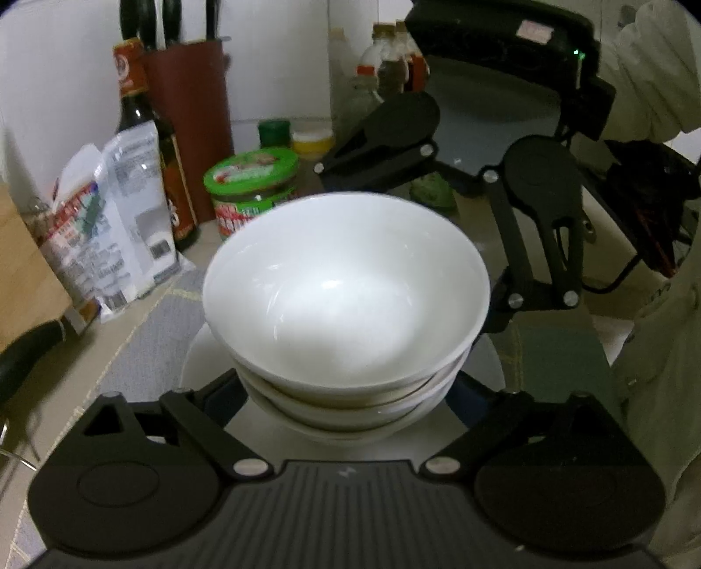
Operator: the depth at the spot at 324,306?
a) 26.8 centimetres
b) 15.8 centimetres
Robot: b
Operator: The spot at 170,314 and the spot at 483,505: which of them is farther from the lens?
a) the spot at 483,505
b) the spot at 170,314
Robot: b
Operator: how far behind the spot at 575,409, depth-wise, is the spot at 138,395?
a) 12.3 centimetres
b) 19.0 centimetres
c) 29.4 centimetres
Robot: a
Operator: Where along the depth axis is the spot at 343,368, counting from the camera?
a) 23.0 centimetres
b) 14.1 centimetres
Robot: b
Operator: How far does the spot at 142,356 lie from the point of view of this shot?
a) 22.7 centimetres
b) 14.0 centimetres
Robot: a
